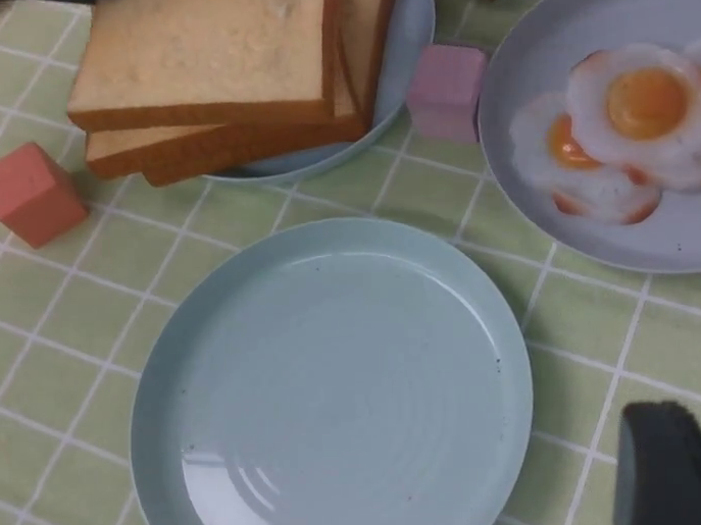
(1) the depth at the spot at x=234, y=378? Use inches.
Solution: I'd estimate 18.0 inches.
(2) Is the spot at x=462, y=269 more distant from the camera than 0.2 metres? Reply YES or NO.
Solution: YES
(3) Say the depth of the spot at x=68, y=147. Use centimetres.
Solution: The spot at x=68, y=147 sits about 55.3 centimetres away.
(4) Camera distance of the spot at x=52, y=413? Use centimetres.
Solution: Roughly 47.7 centimetres.
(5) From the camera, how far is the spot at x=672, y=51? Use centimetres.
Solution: About 47.5 centimetres.
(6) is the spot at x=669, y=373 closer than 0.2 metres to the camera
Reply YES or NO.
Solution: NO
